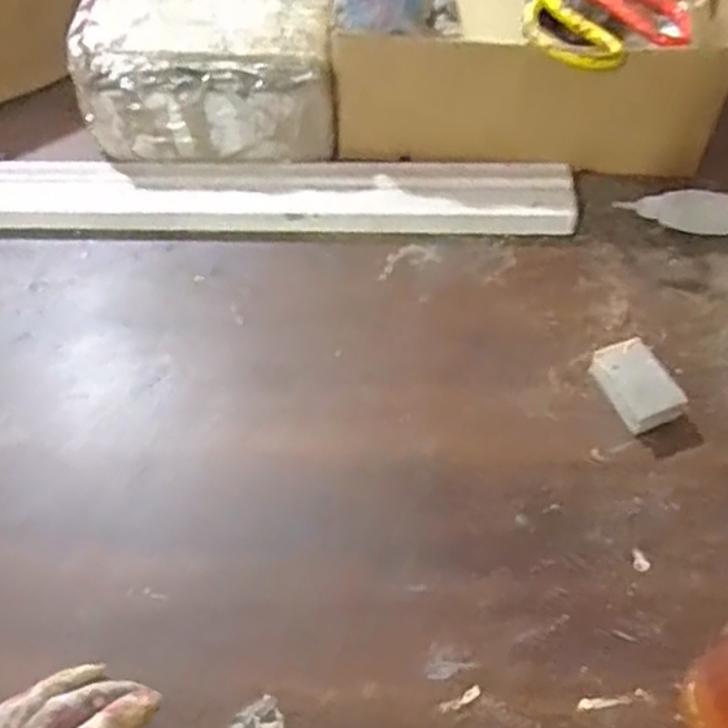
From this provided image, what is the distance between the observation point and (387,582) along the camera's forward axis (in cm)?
49.7

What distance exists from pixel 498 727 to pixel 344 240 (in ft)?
1.260

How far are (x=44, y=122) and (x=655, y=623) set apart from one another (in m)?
0.726

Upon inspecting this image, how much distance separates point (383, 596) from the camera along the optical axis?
1.611 feet

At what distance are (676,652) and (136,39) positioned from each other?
605 millimetres

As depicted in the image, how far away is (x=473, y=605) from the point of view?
484 millimetres

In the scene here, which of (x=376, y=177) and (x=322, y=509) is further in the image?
(x=376, y=177)

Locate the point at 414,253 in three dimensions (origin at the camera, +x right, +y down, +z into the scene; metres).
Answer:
(0.040, -0.088, 0.653)

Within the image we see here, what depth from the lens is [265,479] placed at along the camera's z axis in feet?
1.781

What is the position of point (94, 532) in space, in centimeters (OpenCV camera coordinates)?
(-18.3, 11.4, 52.6)

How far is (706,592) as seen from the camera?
0.486 meters

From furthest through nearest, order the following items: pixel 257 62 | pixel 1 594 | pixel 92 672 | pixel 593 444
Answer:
pixel 257 62 → pixel 593 444 → pixel 1 594 → pixel 92 672

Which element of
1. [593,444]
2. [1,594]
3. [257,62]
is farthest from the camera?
[257,62]

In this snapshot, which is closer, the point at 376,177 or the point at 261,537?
the point at 261,537

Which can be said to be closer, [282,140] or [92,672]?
[92,672]

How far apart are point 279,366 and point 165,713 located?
0.825 feet

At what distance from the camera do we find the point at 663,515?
0.517 meters

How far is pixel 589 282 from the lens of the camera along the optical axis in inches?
24.79

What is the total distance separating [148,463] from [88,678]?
7.27 inches

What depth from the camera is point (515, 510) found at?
20.50 inches

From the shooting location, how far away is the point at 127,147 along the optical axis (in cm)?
69.8

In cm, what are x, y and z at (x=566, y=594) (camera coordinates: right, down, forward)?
(12.3, 14.1, 48.7)

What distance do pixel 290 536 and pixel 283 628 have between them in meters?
0.062
